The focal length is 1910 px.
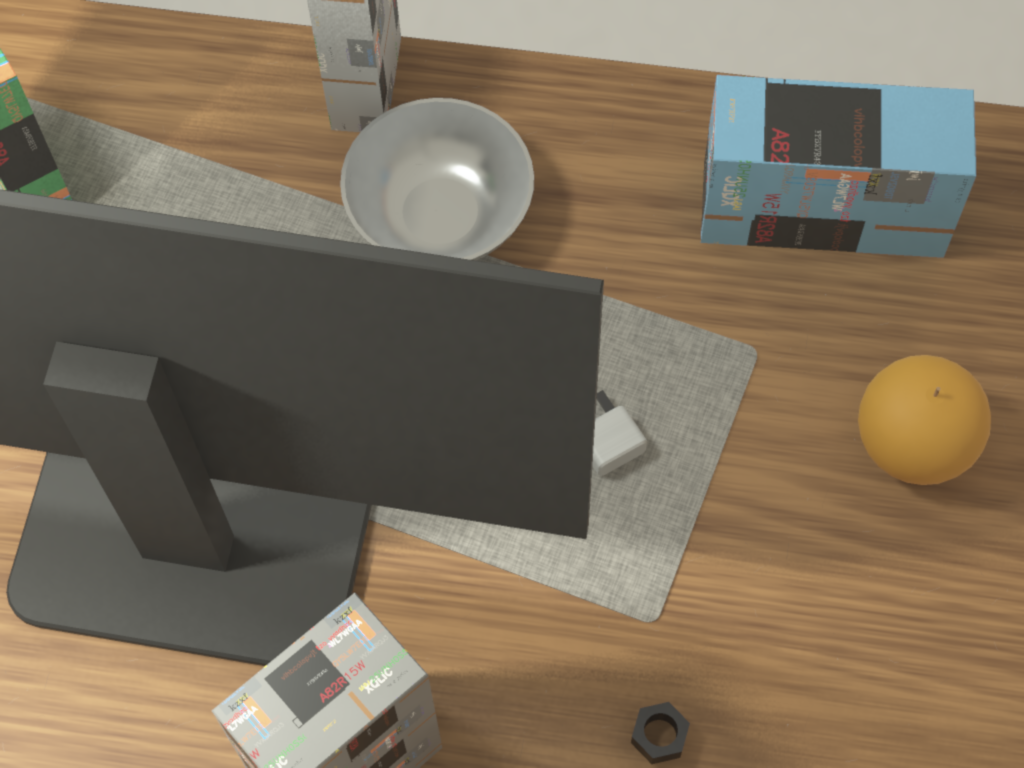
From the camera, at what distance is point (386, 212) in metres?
1.344

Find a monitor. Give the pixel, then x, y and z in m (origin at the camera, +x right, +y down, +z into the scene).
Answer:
[271,405], at (-0.130, 0.012, 1.033)

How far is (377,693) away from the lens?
1.038m

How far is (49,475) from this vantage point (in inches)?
49.66

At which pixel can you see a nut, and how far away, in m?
[663,715], 1.188 m

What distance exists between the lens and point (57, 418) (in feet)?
3.636

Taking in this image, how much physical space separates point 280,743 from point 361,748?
0.051 metres

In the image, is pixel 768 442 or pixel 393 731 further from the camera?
pixel 768 442

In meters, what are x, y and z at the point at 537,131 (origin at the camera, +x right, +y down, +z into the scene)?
(0.018, -0.182, 1.380)

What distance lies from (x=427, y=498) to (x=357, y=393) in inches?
5.57

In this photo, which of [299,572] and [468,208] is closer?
[299,572]

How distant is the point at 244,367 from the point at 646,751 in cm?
37.0

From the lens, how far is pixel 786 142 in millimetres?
1242

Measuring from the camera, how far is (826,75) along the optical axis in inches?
85.62

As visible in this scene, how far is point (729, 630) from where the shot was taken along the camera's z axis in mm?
1223

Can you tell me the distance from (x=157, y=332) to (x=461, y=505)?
233mm

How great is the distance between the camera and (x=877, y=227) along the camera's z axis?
4.267ft

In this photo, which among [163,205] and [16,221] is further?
[163,205]

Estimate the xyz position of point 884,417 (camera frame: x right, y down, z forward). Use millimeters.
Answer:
(236, 21, 1212)
